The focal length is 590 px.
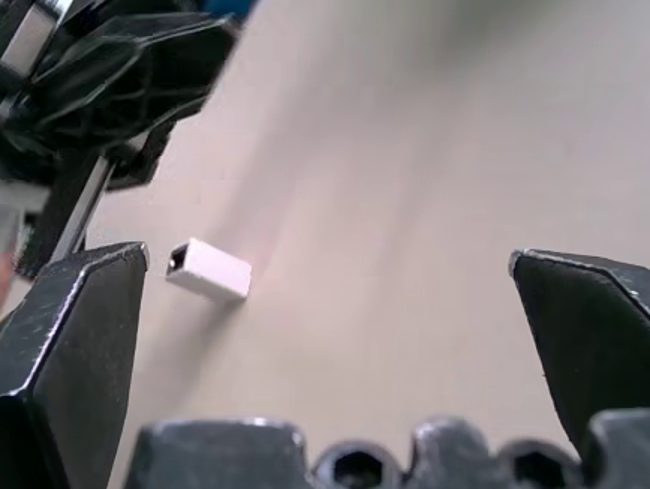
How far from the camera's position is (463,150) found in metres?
0.209

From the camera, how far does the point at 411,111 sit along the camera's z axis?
0.241m

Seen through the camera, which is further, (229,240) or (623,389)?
(229,240)

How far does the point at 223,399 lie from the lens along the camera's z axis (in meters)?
0.251

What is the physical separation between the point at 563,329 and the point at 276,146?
246 millimetres

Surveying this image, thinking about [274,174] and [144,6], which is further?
[274,174]

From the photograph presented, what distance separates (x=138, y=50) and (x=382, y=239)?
122 mm

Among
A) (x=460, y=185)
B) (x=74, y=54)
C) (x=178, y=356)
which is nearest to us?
(x=74, y=54)

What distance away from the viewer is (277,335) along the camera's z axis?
0.243 metres

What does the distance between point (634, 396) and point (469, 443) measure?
3.0 cm

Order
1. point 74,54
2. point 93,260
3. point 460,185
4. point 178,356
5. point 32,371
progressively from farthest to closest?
point 178,356 > point 460,185 > point 74,54 > point 93,260 > point 32,371

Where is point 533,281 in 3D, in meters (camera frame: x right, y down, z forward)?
(0.035, 0.006, 0.100)

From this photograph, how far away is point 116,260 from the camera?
84 mm

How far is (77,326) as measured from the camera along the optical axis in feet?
0.218

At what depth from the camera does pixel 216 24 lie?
118 millimetres

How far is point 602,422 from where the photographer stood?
53 mm

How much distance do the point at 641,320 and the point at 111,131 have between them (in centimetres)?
12.0

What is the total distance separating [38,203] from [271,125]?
0.578 ft

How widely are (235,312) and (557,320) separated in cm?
20.1

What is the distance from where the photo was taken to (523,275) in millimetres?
104

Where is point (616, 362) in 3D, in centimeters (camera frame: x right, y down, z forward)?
(3.7, 1.5, 7.6)

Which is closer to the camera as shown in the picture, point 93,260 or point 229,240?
point 93,260

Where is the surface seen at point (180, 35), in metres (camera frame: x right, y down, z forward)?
(-0.029, -0.043, 0.119)
